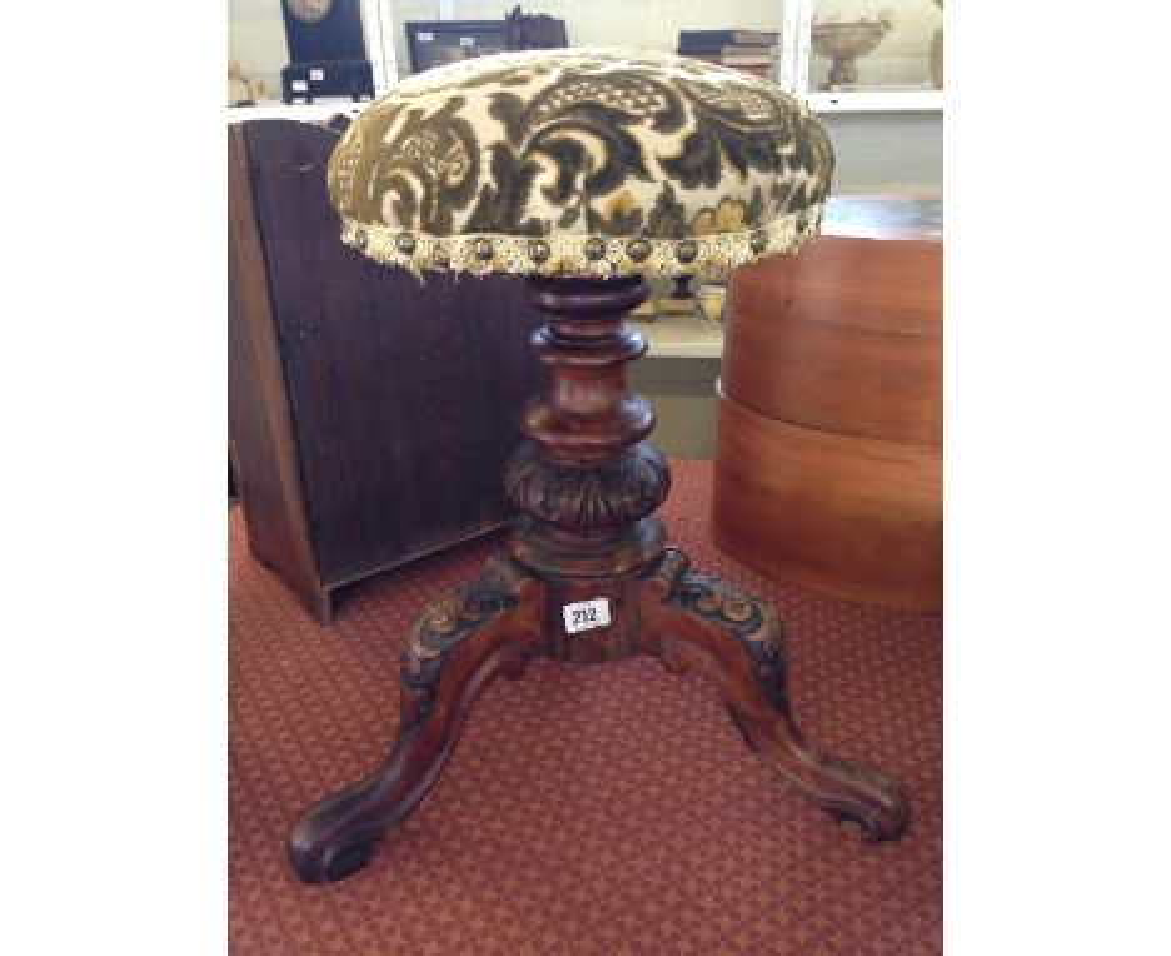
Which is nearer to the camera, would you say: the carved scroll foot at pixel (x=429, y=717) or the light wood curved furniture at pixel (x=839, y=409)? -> the carved scroll foot
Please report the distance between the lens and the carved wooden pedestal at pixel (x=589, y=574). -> 1.021 m
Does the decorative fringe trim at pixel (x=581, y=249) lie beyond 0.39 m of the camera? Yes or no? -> yes
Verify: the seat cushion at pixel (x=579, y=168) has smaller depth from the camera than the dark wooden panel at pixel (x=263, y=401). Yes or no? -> yes
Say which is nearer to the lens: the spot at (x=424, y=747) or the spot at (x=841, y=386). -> the spot at (x=424, y=747)
